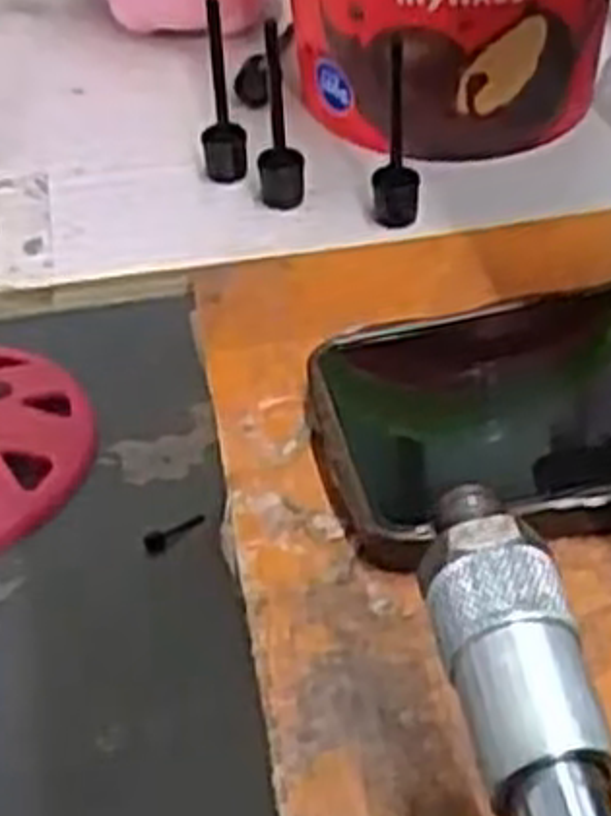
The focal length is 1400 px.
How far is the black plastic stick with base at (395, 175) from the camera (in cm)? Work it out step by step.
Edges: (395, 37), (395, 229)
Real span ≈ 6.1 cm
Span in pixels = 229 − 37 = 192 px
Depth = focal length × real span ÷ span in pixels = 1400 × 6.1 ÷ 192 = 44.5 cm
